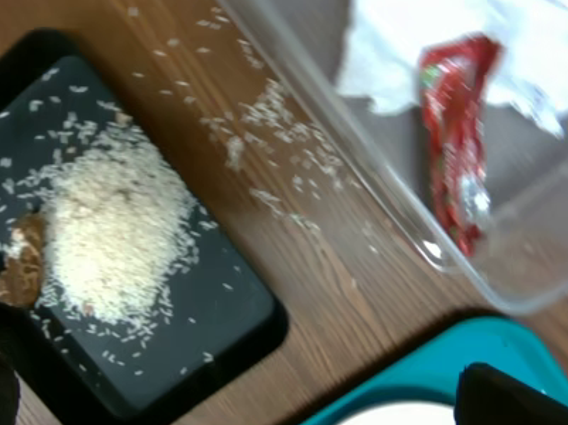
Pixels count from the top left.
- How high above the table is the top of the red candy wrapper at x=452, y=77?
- It reaches 4.2 cm.
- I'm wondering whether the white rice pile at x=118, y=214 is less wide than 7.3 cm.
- no
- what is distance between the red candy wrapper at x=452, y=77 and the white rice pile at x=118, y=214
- It's about 25.0 cm.
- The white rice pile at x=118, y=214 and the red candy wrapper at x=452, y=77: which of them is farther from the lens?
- The white rice pile is farther.
